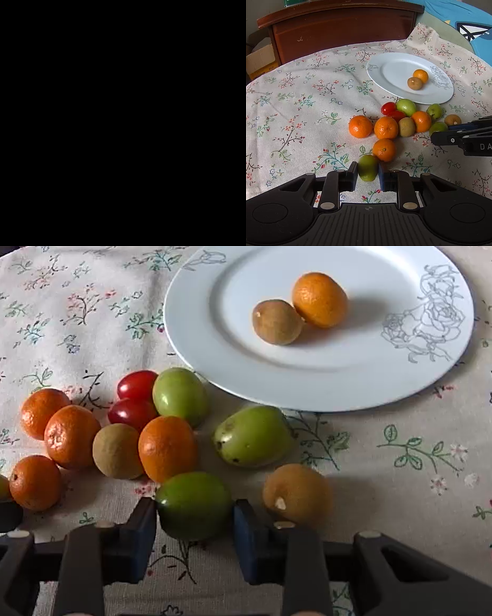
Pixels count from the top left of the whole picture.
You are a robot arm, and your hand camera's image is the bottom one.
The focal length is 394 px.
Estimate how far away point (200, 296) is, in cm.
26.0
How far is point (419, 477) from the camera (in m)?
0.155
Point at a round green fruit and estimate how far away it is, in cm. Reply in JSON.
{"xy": [194, 501], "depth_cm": 13.7}
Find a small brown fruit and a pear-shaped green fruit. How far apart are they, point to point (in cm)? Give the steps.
Small brown fruit: at (117, 452), depth ≈ 18.4 cm
Pear-shaped green fruit: at (253, 436), depth ≈ 16.9 cm
Gap in the image plane ≈ 6.3 cm
Depth gap = 18.4 − 16.9 = 1.5 cm
Distance = √(gap in the image plane² + depth gap²) = √(6.3² + 1.5²) = 6.5 cm
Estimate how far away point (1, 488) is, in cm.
19.0
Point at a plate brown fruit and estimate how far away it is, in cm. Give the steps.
Location: (277, 322)
Edges: (254, 307), (298, 337)
Apparent size = √((298 − 254)² + (337 − 307)²) = 53 px
Physical size ≈ 3.0 cm
Distance = focal length × physical size / apparent size = 394 × 3.0 / 53 = 22.3 cm
